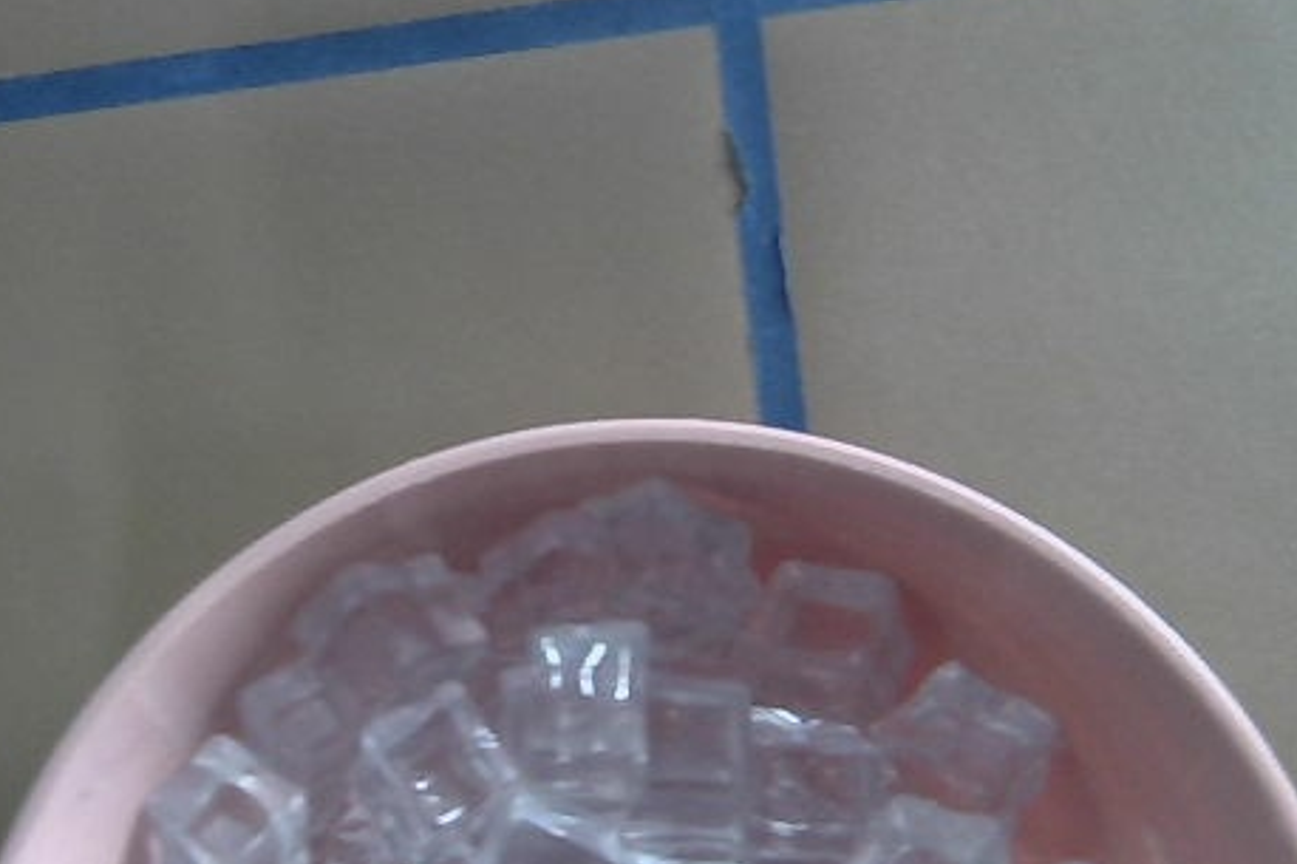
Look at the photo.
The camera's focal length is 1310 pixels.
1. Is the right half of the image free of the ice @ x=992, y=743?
No.
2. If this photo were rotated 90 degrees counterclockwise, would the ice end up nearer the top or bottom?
Top.
